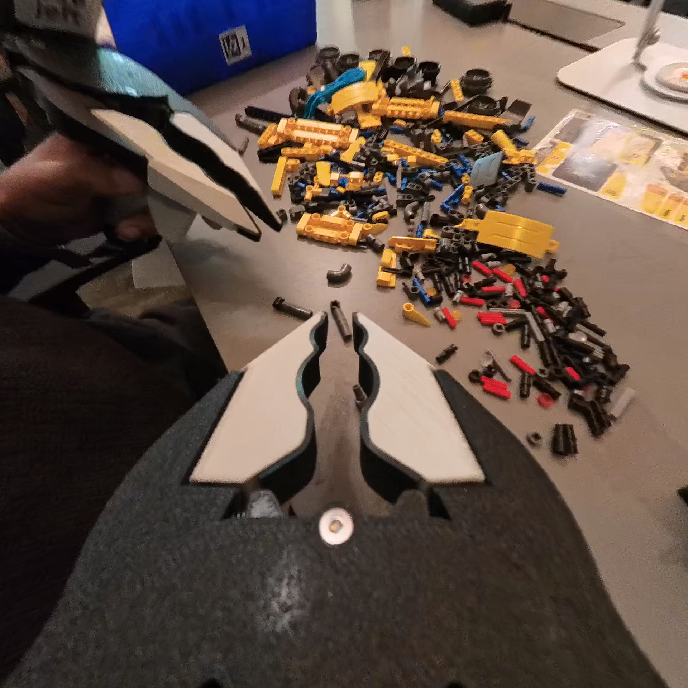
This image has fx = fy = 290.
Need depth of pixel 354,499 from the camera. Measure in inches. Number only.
6.3
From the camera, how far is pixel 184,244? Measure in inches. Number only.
10.3
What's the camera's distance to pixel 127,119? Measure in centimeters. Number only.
16.5
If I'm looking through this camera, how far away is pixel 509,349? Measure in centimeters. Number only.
19.6
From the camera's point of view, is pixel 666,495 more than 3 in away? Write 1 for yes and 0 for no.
1
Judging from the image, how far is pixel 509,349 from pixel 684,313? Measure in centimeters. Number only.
12.7
